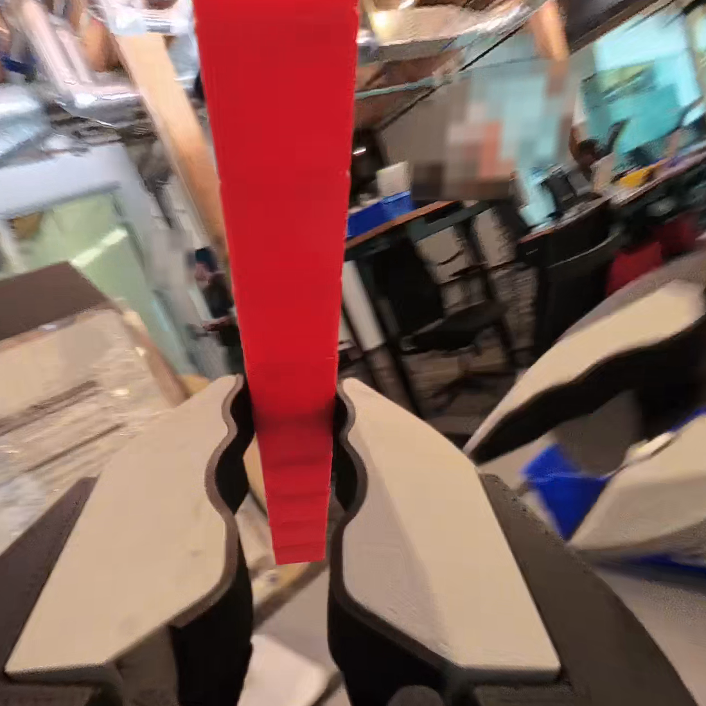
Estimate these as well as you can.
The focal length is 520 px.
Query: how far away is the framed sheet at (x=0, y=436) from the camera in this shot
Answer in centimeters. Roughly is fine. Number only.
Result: 40
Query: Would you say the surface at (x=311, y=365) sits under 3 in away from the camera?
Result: no
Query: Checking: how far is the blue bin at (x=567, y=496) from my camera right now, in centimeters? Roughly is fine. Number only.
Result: 53
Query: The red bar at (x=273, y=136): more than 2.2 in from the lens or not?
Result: yes
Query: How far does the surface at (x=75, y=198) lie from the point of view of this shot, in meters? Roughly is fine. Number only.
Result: 3.91
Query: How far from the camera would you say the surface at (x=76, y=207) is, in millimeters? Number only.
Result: 4406
